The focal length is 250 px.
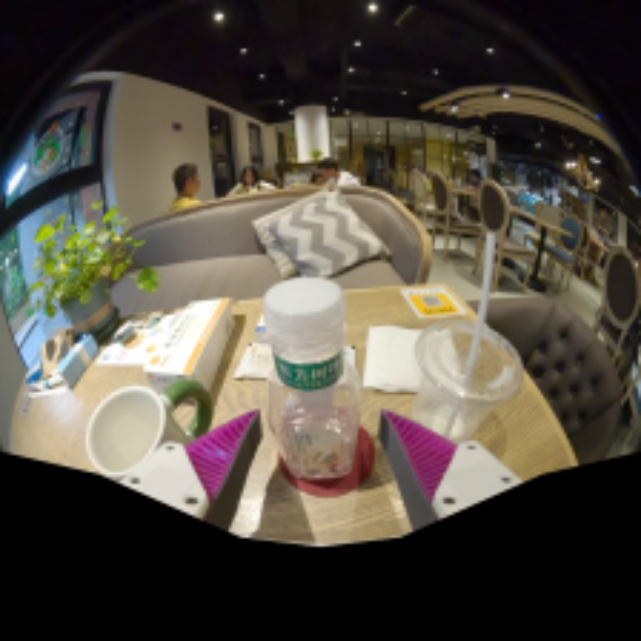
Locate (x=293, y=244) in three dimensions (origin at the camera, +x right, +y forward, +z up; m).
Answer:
(-0.116, 1.020, 0.316)

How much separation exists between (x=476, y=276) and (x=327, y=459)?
2.56m

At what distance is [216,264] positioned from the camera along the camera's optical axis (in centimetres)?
118.6

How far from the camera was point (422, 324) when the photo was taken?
1.184 feet

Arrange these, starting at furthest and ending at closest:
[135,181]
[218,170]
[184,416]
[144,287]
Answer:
[218,170] > [135,181] > [144,287] > [184,416]

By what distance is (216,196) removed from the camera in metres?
3.19

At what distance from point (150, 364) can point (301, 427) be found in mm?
217

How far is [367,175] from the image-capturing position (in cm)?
508.8

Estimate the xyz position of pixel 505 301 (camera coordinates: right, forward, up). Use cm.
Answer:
(51.6, 55.9, 5.0)

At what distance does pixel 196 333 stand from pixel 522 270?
10.417 feet

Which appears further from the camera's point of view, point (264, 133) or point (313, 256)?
point (264, 133)

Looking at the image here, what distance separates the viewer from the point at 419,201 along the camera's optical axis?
3.13 m

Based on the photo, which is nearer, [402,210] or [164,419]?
[164,419]

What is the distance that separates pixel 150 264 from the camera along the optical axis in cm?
124.4

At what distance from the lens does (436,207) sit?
7.731ft

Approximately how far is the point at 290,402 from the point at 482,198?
236.2 centimetres

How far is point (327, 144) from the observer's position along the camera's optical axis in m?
3.90

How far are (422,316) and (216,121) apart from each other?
416.2 cm

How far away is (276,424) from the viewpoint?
0.470 feet

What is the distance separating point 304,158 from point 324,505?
199.00 inches

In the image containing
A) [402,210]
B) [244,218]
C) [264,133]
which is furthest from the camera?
[264,133]

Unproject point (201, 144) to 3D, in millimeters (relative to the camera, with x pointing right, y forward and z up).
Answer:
(-1519, 2306, 2232)

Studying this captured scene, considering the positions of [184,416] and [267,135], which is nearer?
[184,416]
